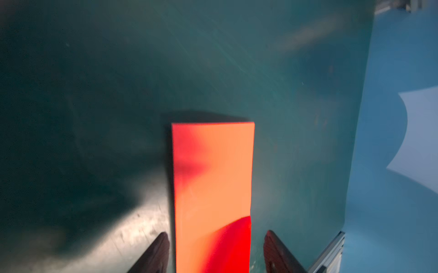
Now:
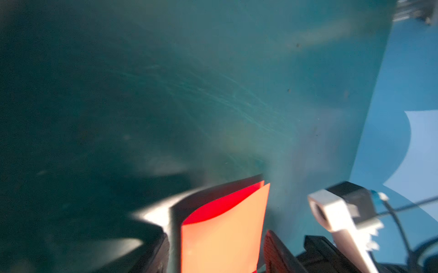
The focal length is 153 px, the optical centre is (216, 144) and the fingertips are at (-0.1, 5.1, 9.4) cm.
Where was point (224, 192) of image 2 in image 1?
[212, 120]
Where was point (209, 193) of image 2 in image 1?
[197, 116]
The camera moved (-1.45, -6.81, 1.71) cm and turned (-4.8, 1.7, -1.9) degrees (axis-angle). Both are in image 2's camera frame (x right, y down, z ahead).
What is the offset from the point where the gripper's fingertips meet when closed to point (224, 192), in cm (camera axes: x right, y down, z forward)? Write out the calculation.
Match in image 1: (212, 120)
Lens distortion: small
With the camera's turn undone = (212, 120) rotated by (4.8, -1.7, 1.9) degrees = (208, 106)
Shift in y = 106 - 192 = -86 px
Pixels from centre = 106 - 144 = -38 px
Depth = (focal length × move down - pixels from centre × move ahead) / shift = (153 × (-6.81) - (-38) × 1.71) / (-86) = (-1041.93 - (-64.98)) / (-86) = -976.95 / (-86) = 11.4 cm
Right of the camera ≈ 0.6 cm
Down from the camera ≈ 3.3 cm
Offset = (right, down, depth) - fingertips = (0.6, 3.3, 11.4) - (-0.1, 5.1, 9.4) = (0.7, -1.8, 2.0) cm
Between the fingers? no
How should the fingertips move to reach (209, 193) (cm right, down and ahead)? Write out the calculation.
Match in image 1: (197, 116)
Lens distortion: small
With the camera's turn undone = (197, 116) rotated by (4.8, -1.7, 1.9) degrees = (193, 102)
Shift in y = 102 - 193 = -91 px
Pixels from centre = 102 - 144 = -42 px
Depth = (focal length × move down - pixels from centre × move ahead) / shift = (153 × (-6.81) - (-42) × 1.71) / (-91) = (-1041.93 - (-71.82)) / (-91) = -970.11 / (-91) = 10.7 cm
Right of the camera ≈ -0.5 cm
Down from the camera ≈ 3.2 cm
Offset = (right, down, depth) - fingertips = (-0.5, 3.2, 10.7) - (-0.1, 5.1, 9.4) = (-0.4, -1.9, 1.3) cm
Between the fingers? no
